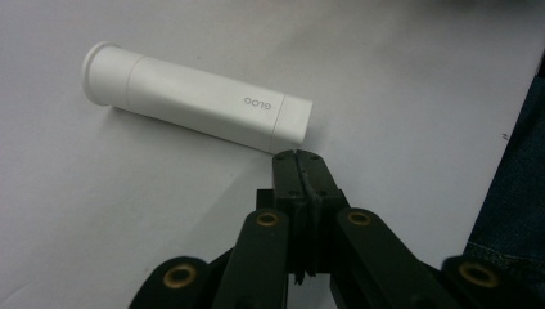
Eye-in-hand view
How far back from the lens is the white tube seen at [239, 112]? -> Depth: 10.3cm.
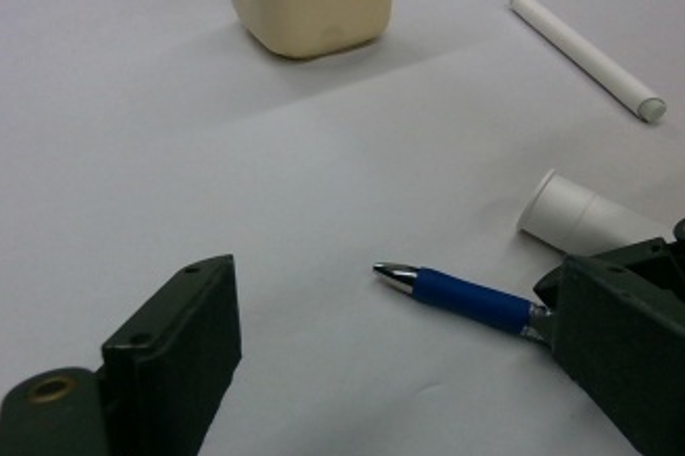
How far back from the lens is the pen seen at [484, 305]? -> Depth: 15.2cm.
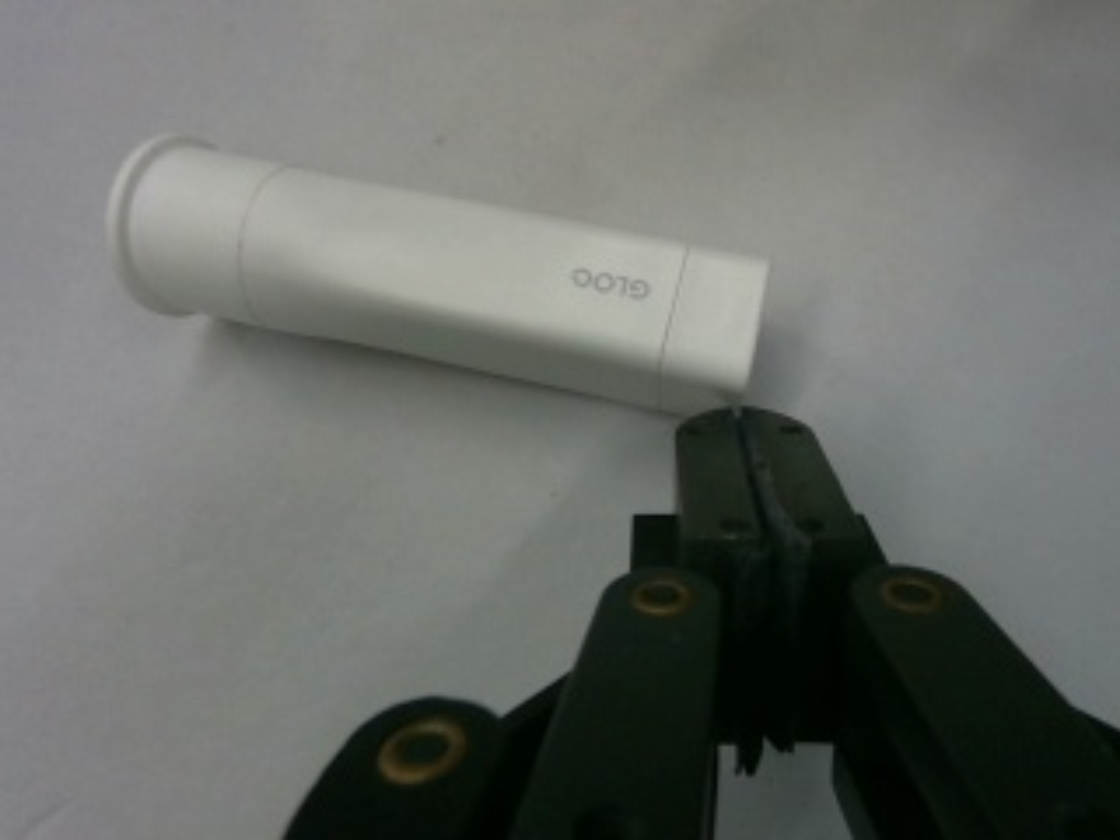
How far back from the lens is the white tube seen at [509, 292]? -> Depth: 10.0cm.
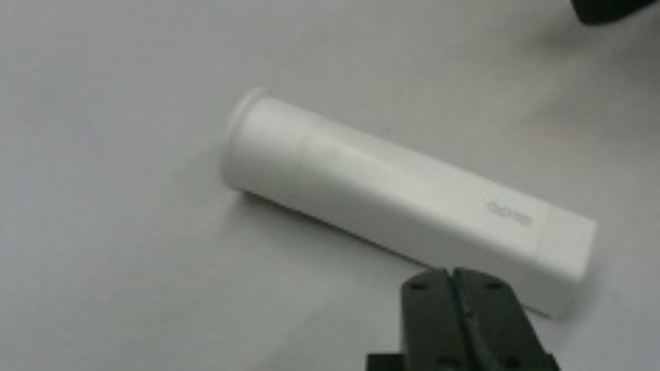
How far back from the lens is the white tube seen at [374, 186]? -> Depth: 14.1cm.
